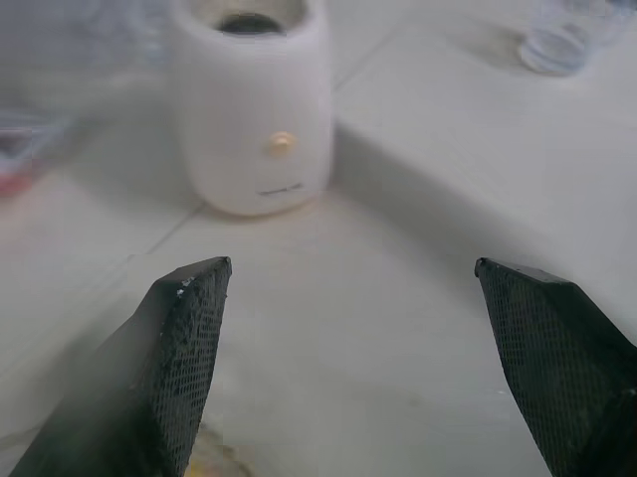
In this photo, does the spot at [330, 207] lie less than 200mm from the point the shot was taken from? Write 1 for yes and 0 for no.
0
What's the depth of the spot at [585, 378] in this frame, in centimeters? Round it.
Roughly 6cm.
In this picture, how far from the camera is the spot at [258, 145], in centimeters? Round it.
About 29cm.
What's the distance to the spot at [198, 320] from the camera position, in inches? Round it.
Around 3in.
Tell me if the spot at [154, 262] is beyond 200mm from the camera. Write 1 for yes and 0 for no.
1
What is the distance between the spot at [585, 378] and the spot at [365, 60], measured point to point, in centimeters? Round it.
Approximately 49cm.
